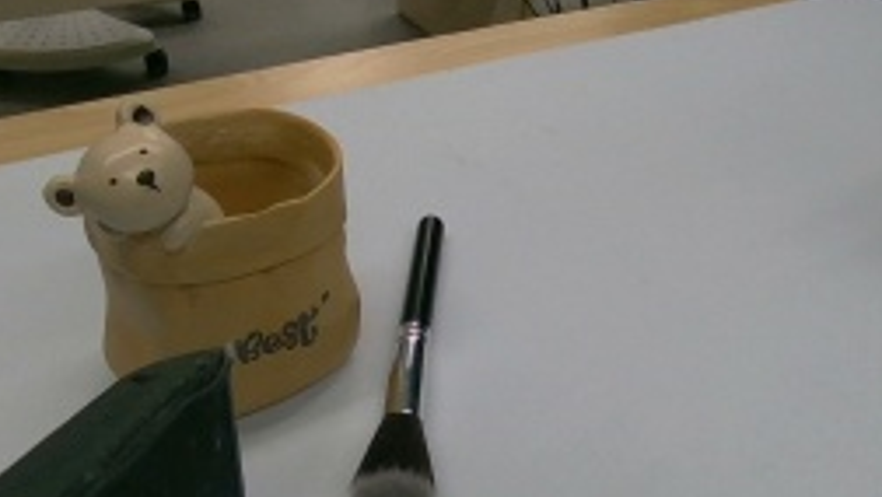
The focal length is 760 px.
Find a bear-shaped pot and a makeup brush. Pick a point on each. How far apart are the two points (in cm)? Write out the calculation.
Bear-shaped pot: at (225, 271), depth ≈ 21.6 cm
Makeup brush: at (393, 474), depth ≈ 22.6 cm
Gap across the image ≈ 7.6 cm
Depth gap = 22.6 − 21.6 = 1.0 cm
Straight-line distance = √(gap across the image² + depth gap²) = √(7.6² + 1.0²) = 7.7 cm
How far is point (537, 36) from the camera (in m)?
0.57
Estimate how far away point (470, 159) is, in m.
0.39
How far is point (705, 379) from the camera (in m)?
0.28
